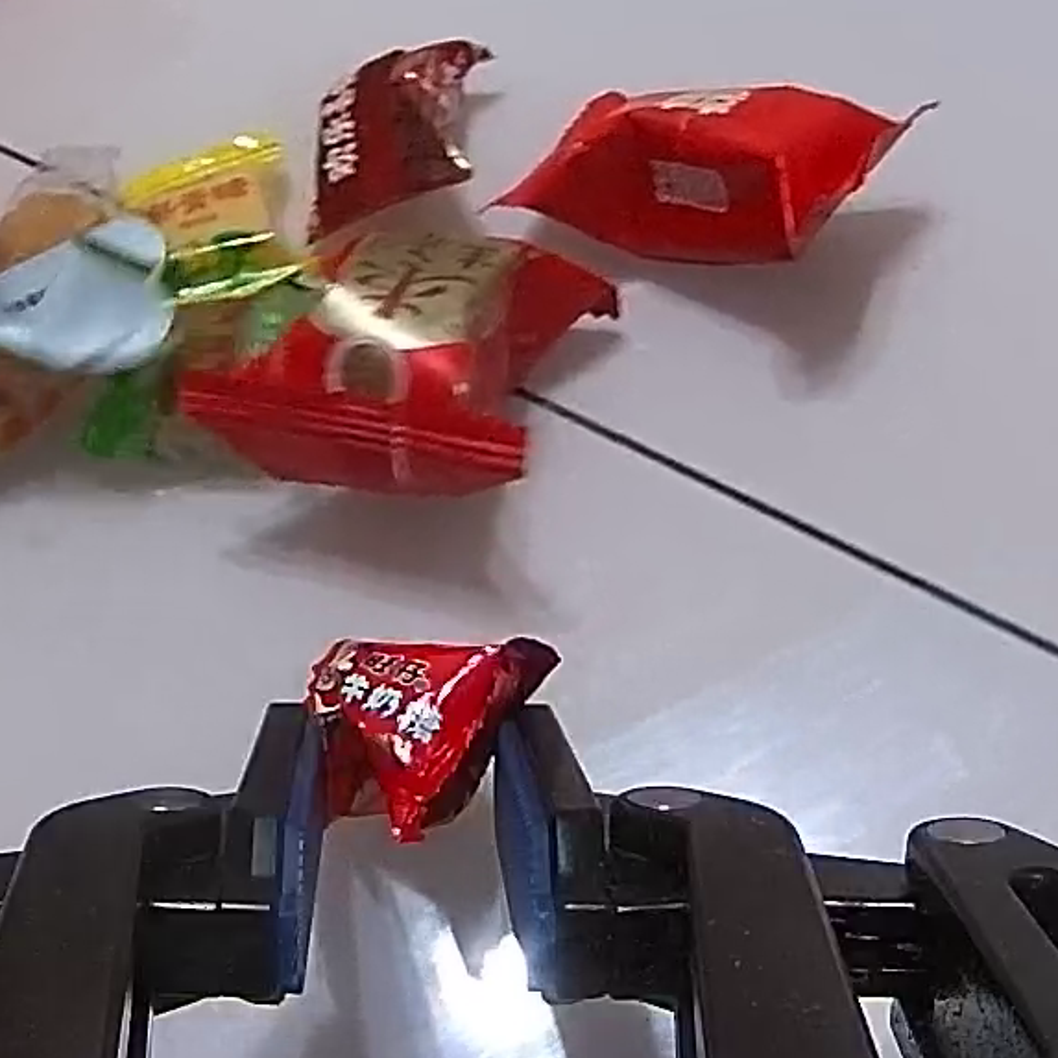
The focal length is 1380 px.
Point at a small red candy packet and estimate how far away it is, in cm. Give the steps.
Location: (691, 176)
Edge pixels: (713, 91), (713, 261)
Apparent size = 261 - 91 = 170 px
Actual size ~ 2.8 cm
Distance from the camera = focal length * actual size / apparent size = 1380 * 2.8 / 170 = 22.7 cm
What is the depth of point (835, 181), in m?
0.208
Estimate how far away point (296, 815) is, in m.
0.105
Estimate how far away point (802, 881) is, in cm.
8.3
